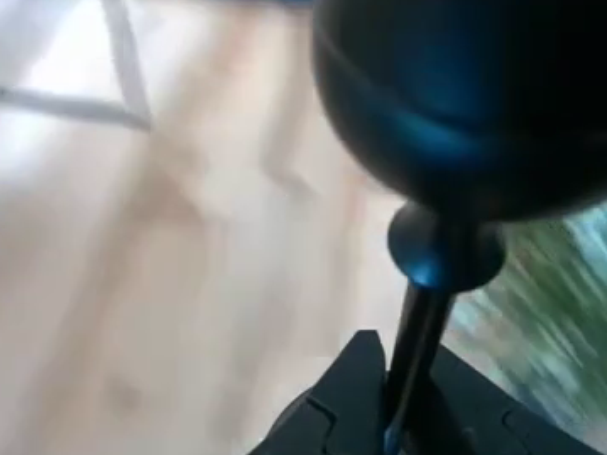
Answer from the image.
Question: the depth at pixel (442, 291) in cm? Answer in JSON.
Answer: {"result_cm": 7}

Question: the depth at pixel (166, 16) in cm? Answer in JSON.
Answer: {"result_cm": 60}

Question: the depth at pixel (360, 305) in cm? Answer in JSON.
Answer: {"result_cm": 39}

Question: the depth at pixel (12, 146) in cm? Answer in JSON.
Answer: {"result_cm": 46}

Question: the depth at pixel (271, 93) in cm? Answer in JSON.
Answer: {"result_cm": 53}

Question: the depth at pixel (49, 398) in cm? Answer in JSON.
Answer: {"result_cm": 33}

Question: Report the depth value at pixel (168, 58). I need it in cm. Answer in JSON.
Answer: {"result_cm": 55}

